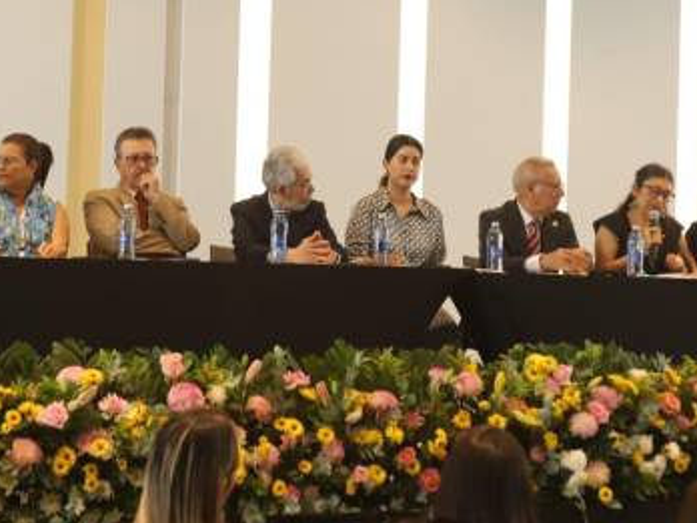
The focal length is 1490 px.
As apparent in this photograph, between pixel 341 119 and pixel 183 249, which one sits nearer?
pixel 183 249

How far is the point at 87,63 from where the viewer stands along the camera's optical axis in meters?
7.70

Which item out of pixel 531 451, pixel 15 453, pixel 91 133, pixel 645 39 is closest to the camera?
pixel 15 453

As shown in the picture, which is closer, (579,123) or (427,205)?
(427,205)

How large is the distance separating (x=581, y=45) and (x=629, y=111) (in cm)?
50

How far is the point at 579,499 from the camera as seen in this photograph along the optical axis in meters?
4.11

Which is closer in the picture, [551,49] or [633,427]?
[633,427]

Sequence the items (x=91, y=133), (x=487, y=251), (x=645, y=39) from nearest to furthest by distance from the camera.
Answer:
(x=487, y=251) → (x=91, y=133) → (x=645, y=39)

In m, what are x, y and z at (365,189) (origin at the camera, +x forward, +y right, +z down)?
(8.30, 0.09, -0.40)

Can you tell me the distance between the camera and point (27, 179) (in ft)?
18.0

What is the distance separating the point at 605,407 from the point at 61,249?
197cm

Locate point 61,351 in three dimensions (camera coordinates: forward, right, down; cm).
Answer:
(382, -74, 23)

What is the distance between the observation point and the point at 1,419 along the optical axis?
3.58 meters

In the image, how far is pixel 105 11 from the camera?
7.74 meters

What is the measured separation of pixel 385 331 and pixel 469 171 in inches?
160

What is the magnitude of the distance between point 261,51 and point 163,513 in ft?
18.5

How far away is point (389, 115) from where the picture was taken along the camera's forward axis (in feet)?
27.5

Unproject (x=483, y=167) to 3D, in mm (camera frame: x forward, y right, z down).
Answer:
(8668, 775, -540)

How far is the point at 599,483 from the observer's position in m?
4.14

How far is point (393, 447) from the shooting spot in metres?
3.98

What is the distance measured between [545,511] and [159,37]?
446 cm

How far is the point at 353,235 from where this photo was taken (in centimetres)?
600

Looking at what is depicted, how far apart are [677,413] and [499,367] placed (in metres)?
0.53
